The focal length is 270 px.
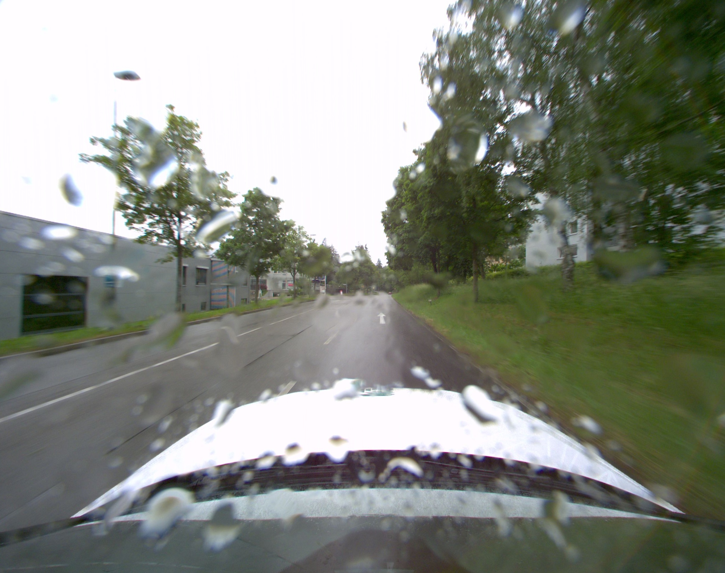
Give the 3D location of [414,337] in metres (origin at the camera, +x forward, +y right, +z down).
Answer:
(8.19, 1.42, 1.56)

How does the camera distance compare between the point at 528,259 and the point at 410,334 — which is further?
the point at 528,259

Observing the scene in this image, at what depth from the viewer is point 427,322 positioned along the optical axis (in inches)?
461

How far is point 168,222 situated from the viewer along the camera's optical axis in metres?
12.8

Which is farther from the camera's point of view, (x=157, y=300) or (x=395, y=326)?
(x=157, y=300)

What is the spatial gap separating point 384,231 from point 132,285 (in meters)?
25.8

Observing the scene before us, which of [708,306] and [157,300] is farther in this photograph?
[157,300]

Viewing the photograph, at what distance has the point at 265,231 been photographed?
63.3 feet

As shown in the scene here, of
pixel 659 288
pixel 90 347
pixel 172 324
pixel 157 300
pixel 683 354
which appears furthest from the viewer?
pixel 157 300

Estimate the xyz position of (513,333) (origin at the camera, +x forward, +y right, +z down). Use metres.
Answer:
(8.35, 4.50, 1.47)

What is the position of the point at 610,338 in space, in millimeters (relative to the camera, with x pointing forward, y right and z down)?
(5884, 5271, 1141)

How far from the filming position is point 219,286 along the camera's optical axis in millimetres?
31388

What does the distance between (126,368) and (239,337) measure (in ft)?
10.5

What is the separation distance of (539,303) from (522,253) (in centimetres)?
7073

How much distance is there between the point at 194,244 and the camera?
14248 mm

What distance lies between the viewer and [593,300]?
23.2ft

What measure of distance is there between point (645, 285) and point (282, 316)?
13.6 m

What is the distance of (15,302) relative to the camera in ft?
41.0

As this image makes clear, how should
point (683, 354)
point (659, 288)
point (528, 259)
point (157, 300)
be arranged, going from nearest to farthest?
point (683, 354) → point (659, 288) → point (157, 300) → point (528, 259)

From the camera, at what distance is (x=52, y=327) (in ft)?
50.4

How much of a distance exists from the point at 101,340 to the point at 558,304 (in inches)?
531

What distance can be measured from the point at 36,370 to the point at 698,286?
12.4 meters

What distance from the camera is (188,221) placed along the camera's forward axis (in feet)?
41.9
